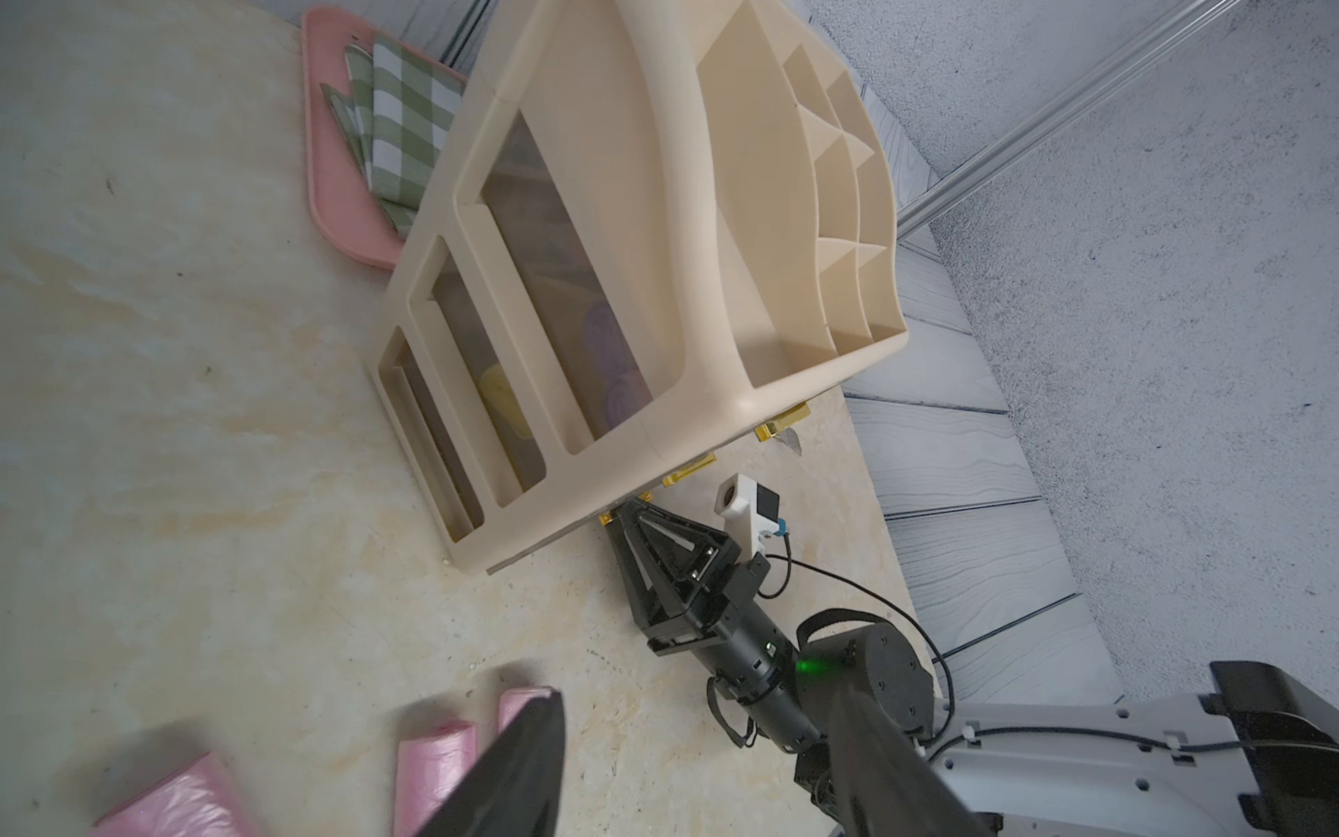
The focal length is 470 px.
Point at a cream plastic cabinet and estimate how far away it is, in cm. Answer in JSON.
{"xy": [688, 217], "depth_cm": 12.3}
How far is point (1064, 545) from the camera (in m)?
0.655
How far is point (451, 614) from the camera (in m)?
0.296
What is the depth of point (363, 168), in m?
0.344
